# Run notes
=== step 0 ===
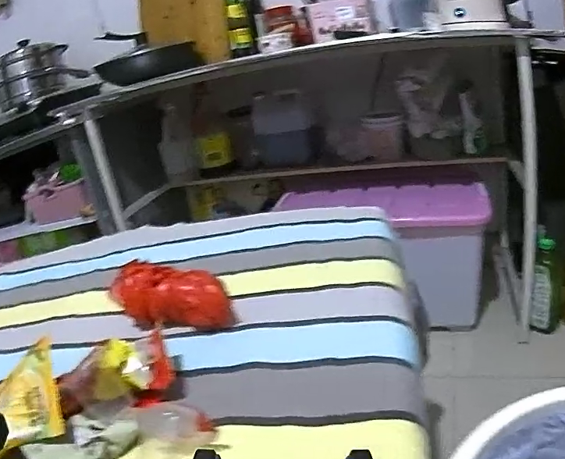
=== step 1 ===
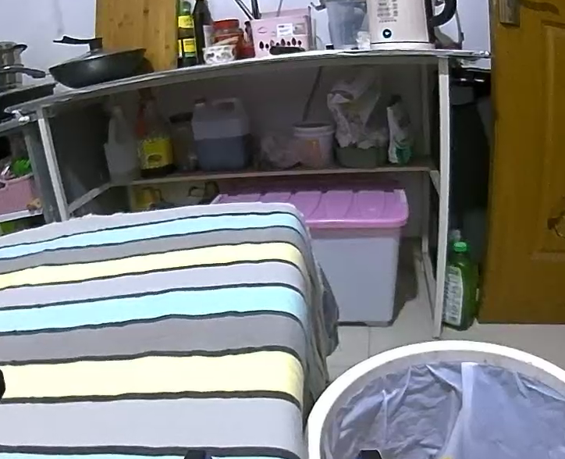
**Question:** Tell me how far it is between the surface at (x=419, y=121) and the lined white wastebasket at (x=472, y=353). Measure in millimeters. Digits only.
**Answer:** 1132

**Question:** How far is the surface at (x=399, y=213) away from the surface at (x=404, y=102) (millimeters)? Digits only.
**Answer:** 419

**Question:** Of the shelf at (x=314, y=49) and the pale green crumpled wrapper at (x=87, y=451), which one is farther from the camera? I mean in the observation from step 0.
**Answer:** shelf

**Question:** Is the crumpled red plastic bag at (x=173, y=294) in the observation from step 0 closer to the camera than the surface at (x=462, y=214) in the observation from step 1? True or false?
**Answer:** True.

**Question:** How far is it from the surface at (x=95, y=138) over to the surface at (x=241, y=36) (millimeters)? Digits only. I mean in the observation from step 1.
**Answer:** 558

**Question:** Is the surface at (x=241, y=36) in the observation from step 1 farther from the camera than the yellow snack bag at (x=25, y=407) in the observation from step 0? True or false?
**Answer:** True.

